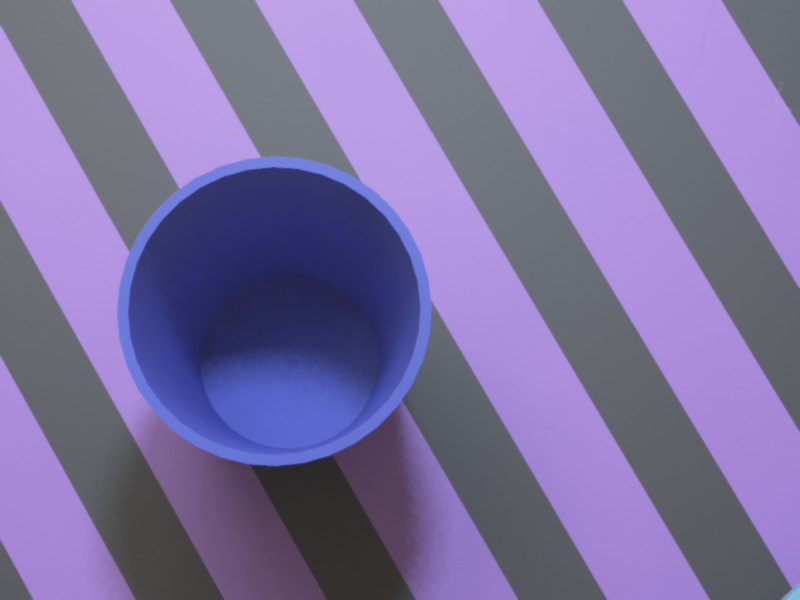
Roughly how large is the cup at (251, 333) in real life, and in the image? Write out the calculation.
Actual size ≈ 8.6 cm
Endpoints: (164, 421), (384, 200)
Size in the image = sqrt((384 - 164)^2 + (421 - 200)^2) = 312 px
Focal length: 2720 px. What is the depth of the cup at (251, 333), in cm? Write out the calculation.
Distance from the camera = focal length * actual size / size in the image = 2720 * 8.6 / 312 = 75.0 cm
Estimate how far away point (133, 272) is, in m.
0.745
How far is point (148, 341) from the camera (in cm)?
76.3
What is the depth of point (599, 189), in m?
0.840
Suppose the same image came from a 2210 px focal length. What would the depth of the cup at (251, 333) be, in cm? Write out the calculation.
Distance from the camera = focal length * actual size / size in the image = 2210 * 8.6 / 312 = 60.9 cm
